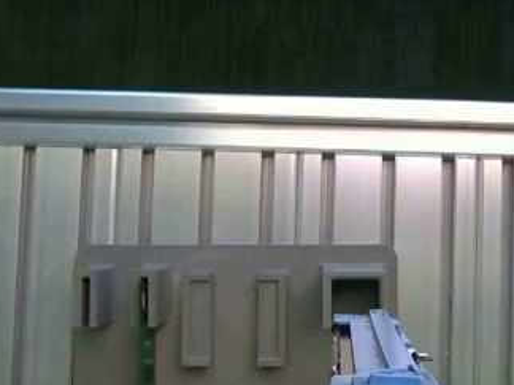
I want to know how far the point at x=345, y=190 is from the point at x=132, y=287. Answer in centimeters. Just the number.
14.8
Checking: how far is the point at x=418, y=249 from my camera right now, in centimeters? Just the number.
40.1
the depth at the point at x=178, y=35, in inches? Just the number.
50.4
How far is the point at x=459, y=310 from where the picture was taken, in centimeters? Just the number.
39.6
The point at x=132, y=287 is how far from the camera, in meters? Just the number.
0.406
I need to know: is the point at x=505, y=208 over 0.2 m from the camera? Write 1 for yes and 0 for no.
1
